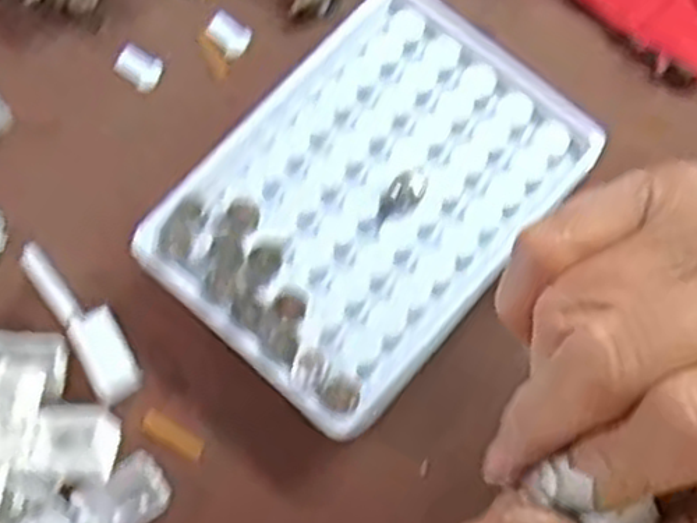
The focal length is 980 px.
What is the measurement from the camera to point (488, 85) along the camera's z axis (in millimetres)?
331

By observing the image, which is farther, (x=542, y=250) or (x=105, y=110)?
(x=105, y=110)

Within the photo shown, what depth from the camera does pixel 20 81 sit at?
0.364 meters

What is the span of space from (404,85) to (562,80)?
64 millimetres

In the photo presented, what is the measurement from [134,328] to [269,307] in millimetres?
54

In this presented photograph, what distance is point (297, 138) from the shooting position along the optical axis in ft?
1.086

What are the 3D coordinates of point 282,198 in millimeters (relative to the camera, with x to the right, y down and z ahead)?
(-22, -21, 324)

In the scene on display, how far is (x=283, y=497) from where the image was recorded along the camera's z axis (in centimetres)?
31.8

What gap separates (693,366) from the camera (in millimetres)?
188

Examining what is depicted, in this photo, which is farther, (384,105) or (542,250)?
(384,105)

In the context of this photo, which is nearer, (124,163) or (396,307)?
(396,307)

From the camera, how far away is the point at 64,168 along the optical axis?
1.163 feet

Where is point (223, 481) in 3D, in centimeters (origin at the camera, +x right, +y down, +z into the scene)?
(-4.0, 7.1, 32.0)

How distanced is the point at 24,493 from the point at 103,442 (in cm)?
3.0

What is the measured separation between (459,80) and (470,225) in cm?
5.2

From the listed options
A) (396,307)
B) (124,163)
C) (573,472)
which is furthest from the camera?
(124,163)

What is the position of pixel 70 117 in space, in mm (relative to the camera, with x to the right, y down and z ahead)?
(-102, -53, 360)

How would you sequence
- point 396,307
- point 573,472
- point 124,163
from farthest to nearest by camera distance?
1. point 124,163
2. point 396,307
3. point 573,472

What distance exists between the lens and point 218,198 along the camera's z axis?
0.325m

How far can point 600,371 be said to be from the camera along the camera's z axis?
0.637ft

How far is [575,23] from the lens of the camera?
1.175 ft

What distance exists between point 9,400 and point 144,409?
1.67 inches

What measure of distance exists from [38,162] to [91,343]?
77mm
